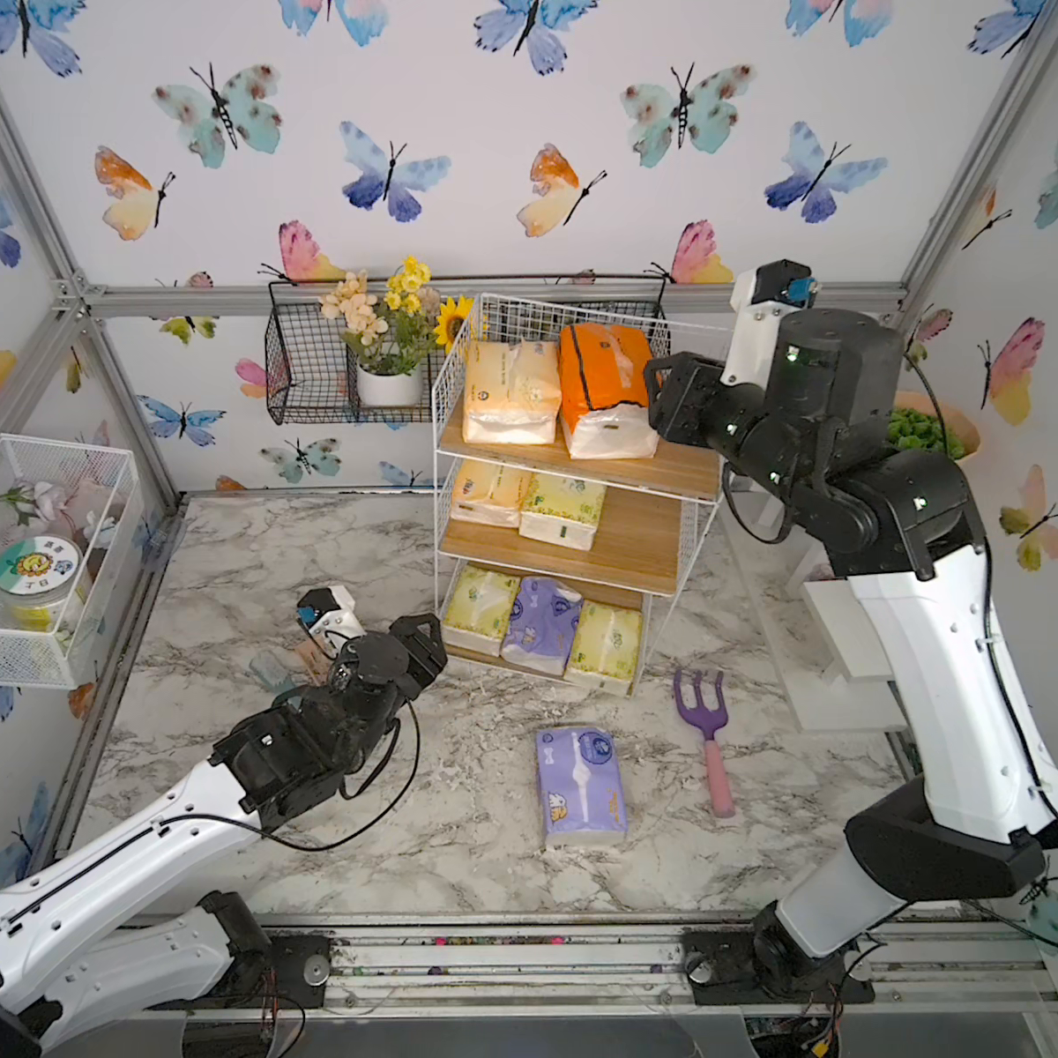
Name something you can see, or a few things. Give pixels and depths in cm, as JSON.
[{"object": "yellow green tissue pack", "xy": [554, 510], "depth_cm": 80.0}, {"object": "purple tissue pack bottom", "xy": [542, 629], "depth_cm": 98.1}, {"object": "purple pink garden fork", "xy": [709, 718], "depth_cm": 95.6}, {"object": "yellow tissue pack", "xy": [607, 641], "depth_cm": 96.6}, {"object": "white pot with flowers", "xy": [398, 322], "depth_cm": 86.7}, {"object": "round green lidded jar", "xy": [33, 576], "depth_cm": 65.9}]
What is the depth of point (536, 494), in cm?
81.7
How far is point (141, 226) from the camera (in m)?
0.887
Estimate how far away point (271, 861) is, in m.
0.833
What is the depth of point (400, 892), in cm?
81.2
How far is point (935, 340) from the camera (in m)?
0.932
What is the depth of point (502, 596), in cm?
101.6
